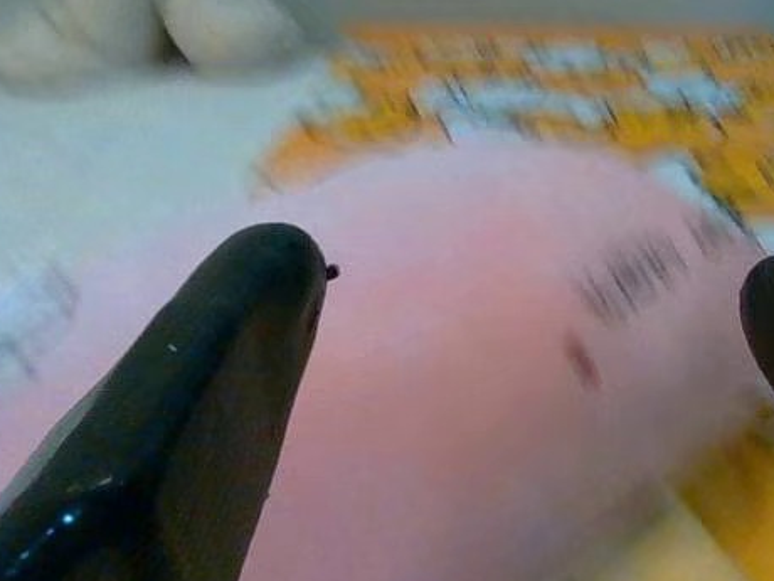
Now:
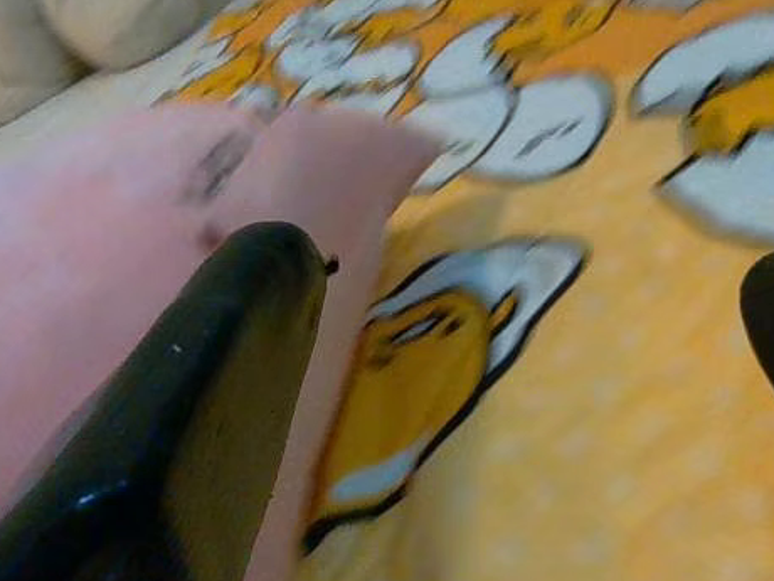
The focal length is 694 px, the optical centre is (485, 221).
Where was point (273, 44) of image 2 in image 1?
[425, 106]
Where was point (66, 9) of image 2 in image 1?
[190, 5]
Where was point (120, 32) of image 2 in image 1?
[238, 44]
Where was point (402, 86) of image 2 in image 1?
hidden
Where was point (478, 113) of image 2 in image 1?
hidden
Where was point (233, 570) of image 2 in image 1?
on the gripper
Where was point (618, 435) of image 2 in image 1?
out of view
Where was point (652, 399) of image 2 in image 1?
out of view
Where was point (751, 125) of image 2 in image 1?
out of view
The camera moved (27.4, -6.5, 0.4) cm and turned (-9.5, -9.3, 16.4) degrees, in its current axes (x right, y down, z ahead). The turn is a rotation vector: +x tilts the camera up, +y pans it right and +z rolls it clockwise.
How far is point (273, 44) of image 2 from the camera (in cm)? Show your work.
Match in image 1: (425, 106)
Lens distortion: small
Corrected for the turn = (425, 106) rotated by (9.5, 9.3, -16.4) degrees = (488, -8)
Parallax in x = 488 − 273 = 215 px
Pixels from centre = 488 − 485 = 3 px
Depth = (focal length × move right − pixels from centre × move ahead) / parallax = (694 × 27.4 − 3 × 0.4) / 215 = (19015.6 − 1.2) / 215 = 19014.4 / 215 = 88.4 cm
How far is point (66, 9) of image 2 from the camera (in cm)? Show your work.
Match in image 1: (190, 5)
Lens distortion: small
Corrected for the turn = (190, 5) rotated by (9.5, 9.3, -16.4) degrees = (238, -31)
Parallax in x = 238 − 66 = 172 px
Pixels from centre = 238 − 485 = -247 px
Depth = (focal length × move right − pixels from centre × move ahead) / parallax = (694 × 27.4 − (-247) × 0.4) / 172 = (19015.6 − (-98.8)) / 172 = 19114.4 / 172 = 111.1 cm
